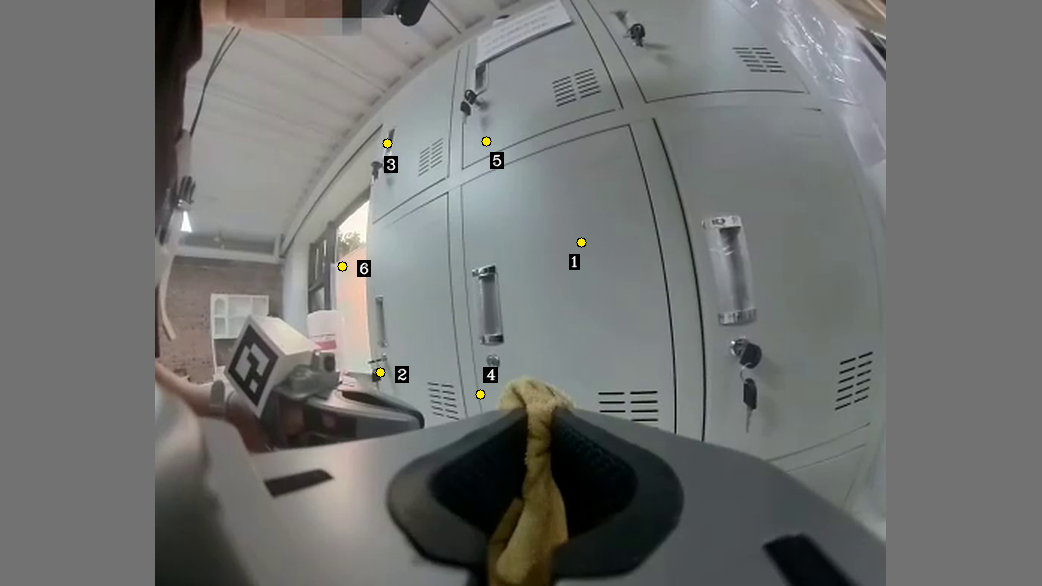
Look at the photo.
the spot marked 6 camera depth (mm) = 2287
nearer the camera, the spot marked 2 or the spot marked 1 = spot marked 1
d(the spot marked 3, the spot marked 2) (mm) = 573
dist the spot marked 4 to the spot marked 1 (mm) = 256
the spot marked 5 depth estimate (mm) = 336
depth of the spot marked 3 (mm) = 503
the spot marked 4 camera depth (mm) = 318
